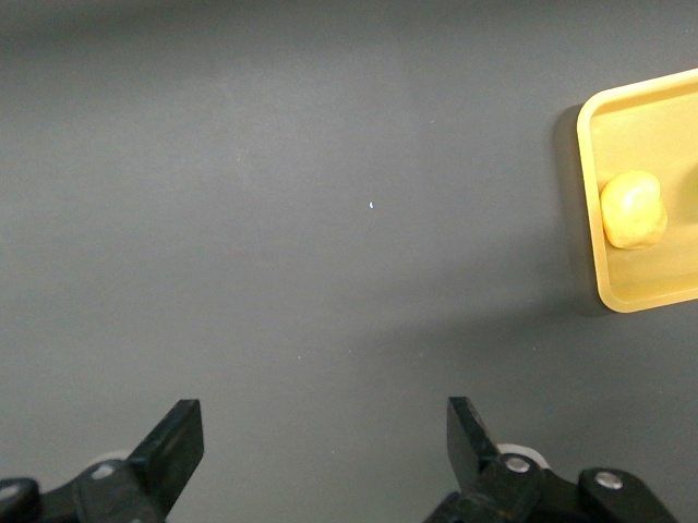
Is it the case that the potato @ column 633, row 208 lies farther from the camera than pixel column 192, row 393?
no
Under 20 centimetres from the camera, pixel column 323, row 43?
no
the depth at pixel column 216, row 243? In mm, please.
About 531 millimetres from the camera.
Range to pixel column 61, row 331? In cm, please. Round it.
About 55 centimetres.
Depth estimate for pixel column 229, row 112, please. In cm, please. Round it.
Roughly 50 centimetres from the viewpoint.
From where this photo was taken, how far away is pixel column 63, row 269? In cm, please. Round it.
Maybe 54 centimetres.
